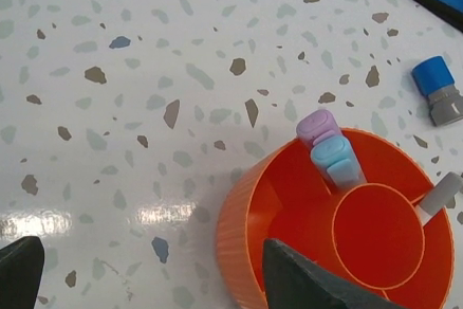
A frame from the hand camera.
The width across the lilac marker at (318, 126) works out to 2 centimeters.
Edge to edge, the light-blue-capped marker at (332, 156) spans 2 centimeters.
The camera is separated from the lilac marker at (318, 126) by 25 centimeters.
